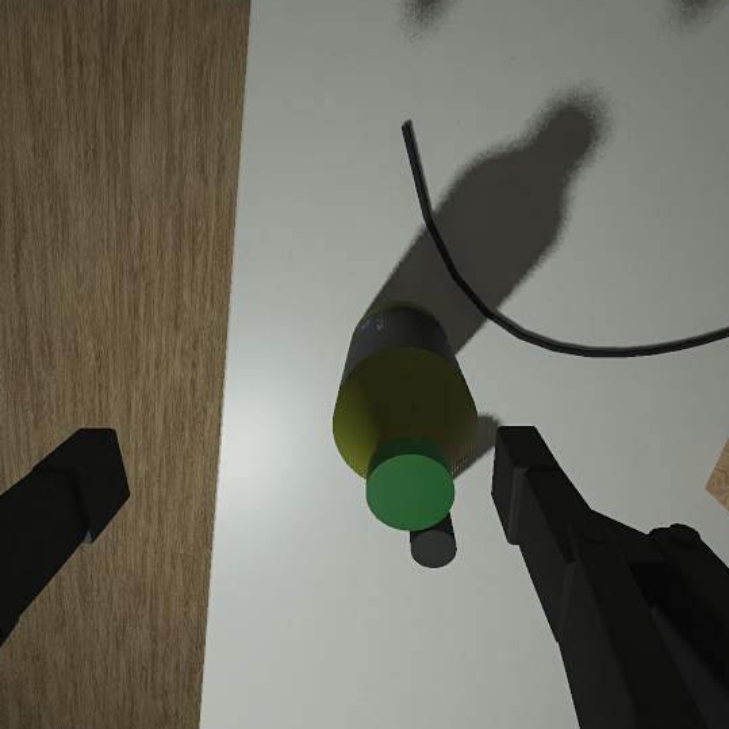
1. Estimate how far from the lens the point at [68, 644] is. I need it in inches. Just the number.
54.3
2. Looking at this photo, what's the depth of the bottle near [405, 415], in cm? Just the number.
18.2
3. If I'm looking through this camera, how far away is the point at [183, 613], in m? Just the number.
1.324
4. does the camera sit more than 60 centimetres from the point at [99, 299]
yes
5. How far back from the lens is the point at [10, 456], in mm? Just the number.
1184
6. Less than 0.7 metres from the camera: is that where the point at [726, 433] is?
yes
